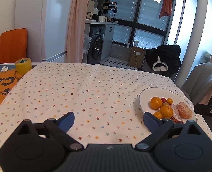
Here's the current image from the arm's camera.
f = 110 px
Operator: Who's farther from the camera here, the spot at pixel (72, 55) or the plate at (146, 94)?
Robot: The spot at pixel (72, 55).
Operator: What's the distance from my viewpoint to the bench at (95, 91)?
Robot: Around 37.6 centimetres.
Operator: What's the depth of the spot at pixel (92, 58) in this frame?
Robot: Around 183.1 centimetres.
